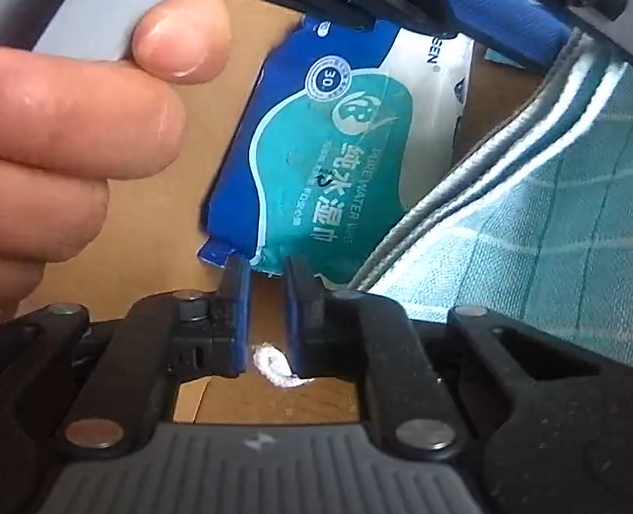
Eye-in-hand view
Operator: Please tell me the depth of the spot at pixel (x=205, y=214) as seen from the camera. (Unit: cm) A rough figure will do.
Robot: 24
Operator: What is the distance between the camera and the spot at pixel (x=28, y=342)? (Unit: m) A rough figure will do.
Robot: 0.08
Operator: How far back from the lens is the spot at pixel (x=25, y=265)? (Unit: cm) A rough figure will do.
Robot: 10
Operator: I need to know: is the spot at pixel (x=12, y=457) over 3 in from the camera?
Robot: No
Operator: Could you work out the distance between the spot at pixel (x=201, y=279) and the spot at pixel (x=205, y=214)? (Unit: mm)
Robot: 28
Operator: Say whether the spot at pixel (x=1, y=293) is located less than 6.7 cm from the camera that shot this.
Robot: No
